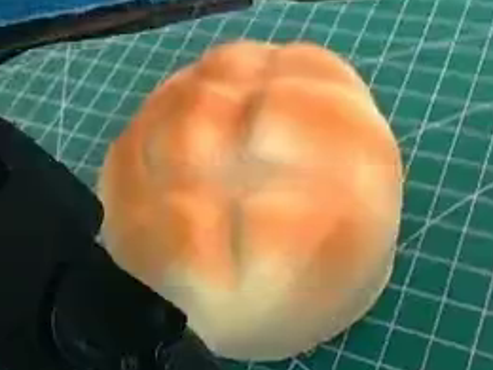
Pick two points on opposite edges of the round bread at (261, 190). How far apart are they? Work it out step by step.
Actual span ≈ 6.9 cm
Endpoints: (157, 86), (373, 302)
Span in pixels = √((373 − 157)² + (302 − 86)²) = 305 px
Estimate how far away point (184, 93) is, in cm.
16.8
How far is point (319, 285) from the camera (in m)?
0.152
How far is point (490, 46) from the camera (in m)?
0.218
